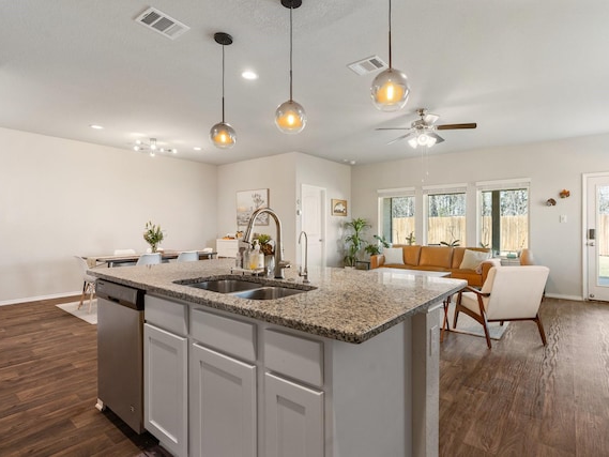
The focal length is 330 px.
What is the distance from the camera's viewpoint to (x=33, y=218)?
215 inches

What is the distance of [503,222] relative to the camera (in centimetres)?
614

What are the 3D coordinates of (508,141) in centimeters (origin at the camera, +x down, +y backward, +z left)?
(-155, -564, -365)

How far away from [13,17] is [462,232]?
6.94 m

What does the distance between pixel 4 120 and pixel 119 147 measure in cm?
168

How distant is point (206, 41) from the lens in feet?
8.80

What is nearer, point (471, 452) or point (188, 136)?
point (471, 452)

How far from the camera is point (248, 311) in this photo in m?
1.21

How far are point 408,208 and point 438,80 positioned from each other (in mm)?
4309

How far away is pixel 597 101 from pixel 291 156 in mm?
4699

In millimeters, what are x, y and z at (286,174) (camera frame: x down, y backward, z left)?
(-1089, -6633, 360)

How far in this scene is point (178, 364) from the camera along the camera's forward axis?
62.9 inches

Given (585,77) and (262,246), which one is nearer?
(262,246)

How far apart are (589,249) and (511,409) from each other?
4.66 m

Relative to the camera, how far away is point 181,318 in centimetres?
158

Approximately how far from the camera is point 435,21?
237 cm

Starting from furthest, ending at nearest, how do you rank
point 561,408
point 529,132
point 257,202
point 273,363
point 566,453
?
point 257,202
point 529,132
point 561,408
point 566,453
point 273,363

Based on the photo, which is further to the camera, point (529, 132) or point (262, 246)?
point (529, 132)

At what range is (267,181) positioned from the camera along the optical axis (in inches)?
275

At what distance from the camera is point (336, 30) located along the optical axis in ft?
8.13

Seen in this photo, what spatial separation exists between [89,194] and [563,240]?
8.42 metres

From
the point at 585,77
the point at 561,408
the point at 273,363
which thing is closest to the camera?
the point at 273,363

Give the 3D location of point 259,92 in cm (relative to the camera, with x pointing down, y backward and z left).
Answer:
(-153, -368, 50)
